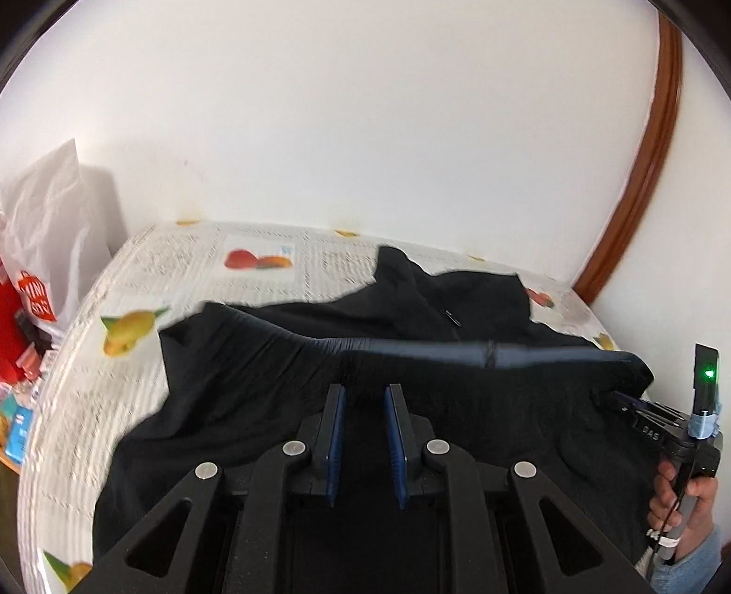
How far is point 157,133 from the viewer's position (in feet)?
0.867

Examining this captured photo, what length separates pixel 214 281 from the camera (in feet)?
0.899

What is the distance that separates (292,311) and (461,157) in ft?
1.091

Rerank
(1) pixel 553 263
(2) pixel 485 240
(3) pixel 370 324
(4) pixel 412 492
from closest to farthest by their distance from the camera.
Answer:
1. (4) pixel 412 492
2. (3) pixel 370 324
3. (2) pixel 485 240
4. (1) pixel 553 263

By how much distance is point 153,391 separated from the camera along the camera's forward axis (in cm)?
16.7

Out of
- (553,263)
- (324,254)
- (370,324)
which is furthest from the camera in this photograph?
(553,263)

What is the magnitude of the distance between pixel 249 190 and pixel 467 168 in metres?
0.319

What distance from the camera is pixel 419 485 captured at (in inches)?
2.42

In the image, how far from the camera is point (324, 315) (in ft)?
0.805

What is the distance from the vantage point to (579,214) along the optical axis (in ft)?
1.537

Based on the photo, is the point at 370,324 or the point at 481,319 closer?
the point at 370,324

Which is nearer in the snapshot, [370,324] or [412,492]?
[412,492]

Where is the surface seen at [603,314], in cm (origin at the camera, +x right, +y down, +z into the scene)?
(59.3, 3.1, 53.3)

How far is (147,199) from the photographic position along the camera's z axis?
1.045 feet

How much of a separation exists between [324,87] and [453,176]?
0.743 ft

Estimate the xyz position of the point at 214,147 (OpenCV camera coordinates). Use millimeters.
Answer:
(-198, -203, 306)

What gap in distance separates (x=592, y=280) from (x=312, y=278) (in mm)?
668

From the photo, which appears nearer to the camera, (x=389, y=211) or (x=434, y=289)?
(x=434, y=289)

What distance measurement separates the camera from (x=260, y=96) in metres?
0.278

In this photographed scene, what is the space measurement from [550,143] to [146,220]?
666 millimetres

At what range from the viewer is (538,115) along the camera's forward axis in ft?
1.089

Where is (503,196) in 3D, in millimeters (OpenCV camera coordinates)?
(234, -174, 427)

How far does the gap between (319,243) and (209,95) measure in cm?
26.1
